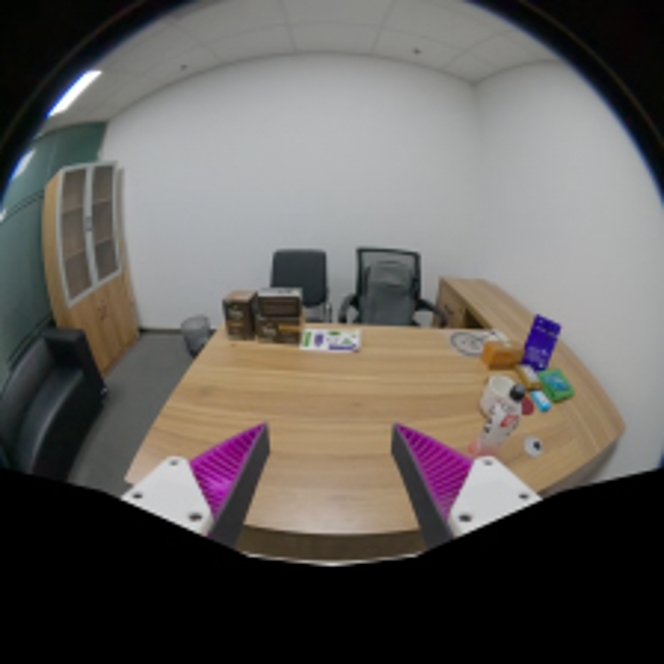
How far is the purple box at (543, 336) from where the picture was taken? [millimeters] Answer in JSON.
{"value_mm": 683}
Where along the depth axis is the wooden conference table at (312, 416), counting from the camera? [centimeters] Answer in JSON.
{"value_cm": 57.8}
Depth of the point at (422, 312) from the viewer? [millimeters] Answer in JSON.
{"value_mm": 2140}
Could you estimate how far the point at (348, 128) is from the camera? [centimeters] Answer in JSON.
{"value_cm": 143.8}
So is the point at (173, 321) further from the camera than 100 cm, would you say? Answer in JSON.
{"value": true}
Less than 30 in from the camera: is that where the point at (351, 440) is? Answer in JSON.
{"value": true}
